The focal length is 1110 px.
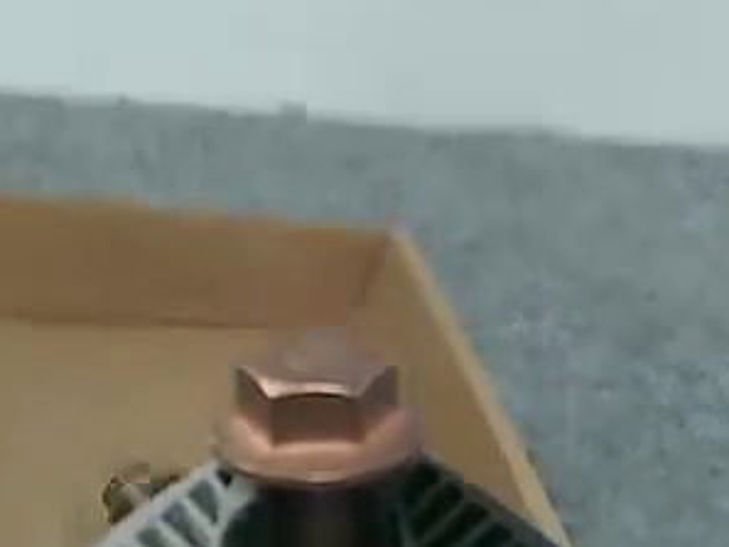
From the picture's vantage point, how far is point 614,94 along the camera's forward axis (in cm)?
51.4

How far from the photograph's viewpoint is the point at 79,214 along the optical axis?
0.979ft

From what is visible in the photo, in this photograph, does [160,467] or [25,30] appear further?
[25,30]

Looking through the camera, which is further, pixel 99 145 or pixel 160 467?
pixel 99 145

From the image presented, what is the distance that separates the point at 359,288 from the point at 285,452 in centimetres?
23.0

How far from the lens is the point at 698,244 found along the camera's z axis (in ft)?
1.509

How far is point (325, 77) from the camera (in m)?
0.458

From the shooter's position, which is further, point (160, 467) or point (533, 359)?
point (533, 359)

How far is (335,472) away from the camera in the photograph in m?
0.105

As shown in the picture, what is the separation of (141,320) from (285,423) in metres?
0.222

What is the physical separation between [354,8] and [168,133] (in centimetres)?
9.0

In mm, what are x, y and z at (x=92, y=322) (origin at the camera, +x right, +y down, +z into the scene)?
(-76, 14, 315)

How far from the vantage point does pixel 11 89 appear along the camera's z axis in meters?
0.418

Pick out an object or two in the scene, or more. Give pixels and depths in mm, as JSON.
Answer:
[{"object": "upright bolt", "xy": [310, 423], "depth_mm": 106}]

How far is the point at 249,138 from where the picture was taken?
0.437 m

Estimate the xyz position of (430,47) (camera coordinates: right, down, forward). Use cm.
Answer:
(2.8, -9.4, 46.7)

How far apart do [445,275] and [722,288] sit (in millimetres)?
122

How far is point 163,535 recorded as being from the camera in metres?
0.104
